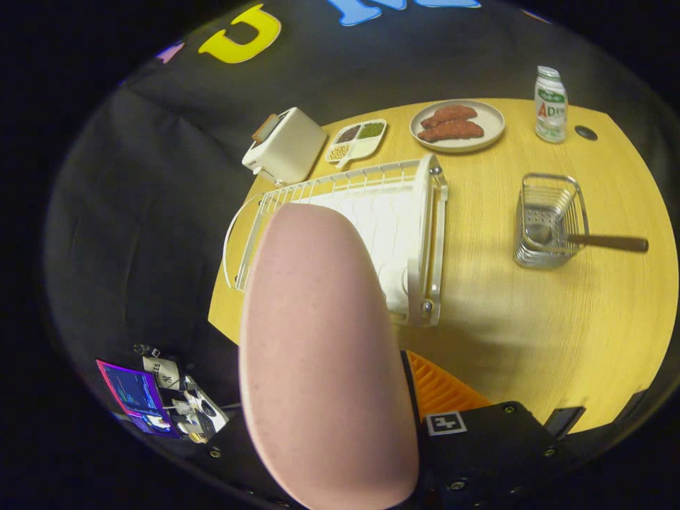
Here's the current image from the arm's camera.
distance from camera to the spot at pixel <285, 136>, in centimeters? Approx. 50.6 cm
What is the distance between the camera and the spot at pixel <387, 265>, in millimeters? Approx. 345 mm
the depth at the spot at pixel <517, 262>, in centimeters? Approx. 23.1 cm
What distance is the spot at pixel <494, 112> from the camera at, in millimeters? Approx. 308 mm
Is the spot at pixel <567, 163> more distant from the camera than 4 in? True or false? True
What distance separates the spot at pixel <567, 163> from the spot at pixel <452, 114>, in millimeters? Approx. 268 mm
